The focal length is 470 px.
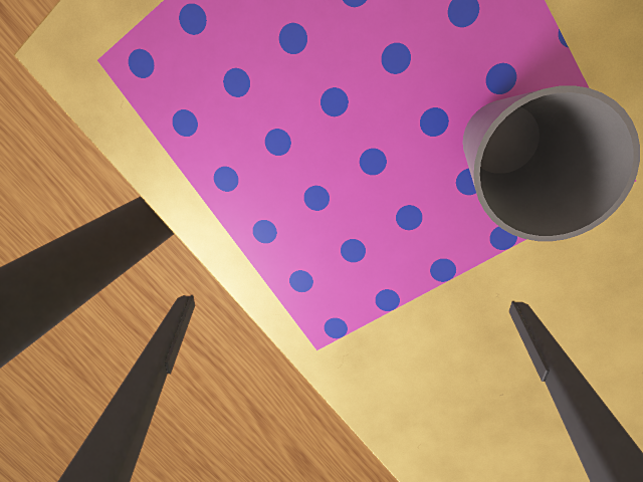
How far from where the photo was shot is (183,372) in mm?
1288

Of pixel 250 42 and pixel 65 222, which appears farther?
pixel 65 222

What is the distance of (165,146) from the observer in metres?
0.360

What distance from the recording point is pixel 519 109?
317mm

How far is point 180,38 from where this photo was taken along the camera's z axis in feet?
1.089

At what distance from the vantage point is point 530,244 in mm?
351

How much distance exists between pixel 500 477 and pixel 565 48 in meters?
0.364

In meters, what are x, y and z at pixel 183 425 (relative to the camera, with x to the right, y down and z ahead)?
(-0.401, 0.535, 1.353)

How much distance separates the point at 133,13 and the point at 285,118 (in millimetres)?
130

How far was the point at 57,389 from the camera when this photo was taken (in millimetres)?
1365

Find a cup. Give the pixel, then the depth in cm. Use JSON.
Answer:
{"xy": [552, 161], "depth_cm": 29.9}

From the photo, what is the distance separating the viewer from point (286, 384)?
126.0cm

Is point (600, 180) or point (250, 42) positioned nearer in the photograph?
point (600, 180)

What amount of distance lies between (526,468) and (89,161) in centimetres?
108.6

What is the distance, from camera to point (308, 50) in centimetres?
32.4

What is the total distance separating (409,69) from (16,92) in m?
1.099

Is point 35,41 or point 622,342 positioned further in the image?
point 622,342

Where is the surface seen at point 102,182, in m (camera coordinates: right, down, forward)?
(-0.528, -0.142, 1.126)
